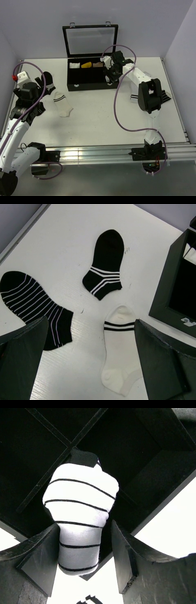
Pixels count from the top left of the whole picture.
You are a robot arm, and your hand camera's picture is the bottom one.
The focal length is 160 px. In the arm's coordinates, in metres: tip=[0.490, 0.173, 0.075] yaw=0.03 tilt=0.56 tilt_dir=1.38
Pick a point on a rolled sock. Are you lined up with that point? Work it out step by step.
Rolled sock: pixel (81, 518)
Going straight down, the gripper lands at: (86, 524)
Error right in the image: about -0.006 m
Error up in the image: about 0.021 m
Image right, in the arm's axes = (cos(yaw), sin(yaw)) = (cos(0.03), sin(0.03)) = (1.000, 0.030)
Image up, in the arm's axes = (-sin(yaw), cos(yaw)) = (-0.030, 1.000)
Move = error right * image right + error up * image up = -0.006 * (1.000, 0.030) + 0.021 * (-0.030, 1.000) = (-0.007, 0.021) m
Target = tip + move = (0.490, 0.173) + (-0.007, 0.021) = (0.483, 0.194) m
Distance to move = sqrt((-0.007)^2 + 0.021^2) = 0.022 m
Lined up (within 0.02 m)? 0.022 >= 0.02, so no
